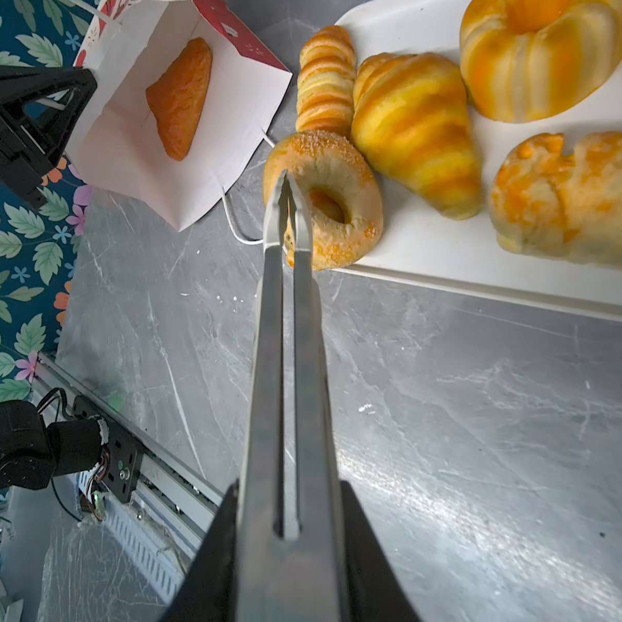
During a left-to-right gripper sweep in the camera's view, is the doughnut reached before or after the gripper's present spot? Answer: after
If the arm jogs its gripper a bit to the left in the camera image, does that move it toward or away from the croissant? Answer: away from
If this photo were flipped horizontally, which side would the croissant be on, right or left? Answer: left
Does a rightward nudge carry the tray seen at 520,291 away from the centre or toward the centre of the image? Answer: away from the centre
In a NumPy image array indexed as img[row, col] with row 0 at the top, is the row index of the ribbed loaf larger than that of the doughnut? Answer: no
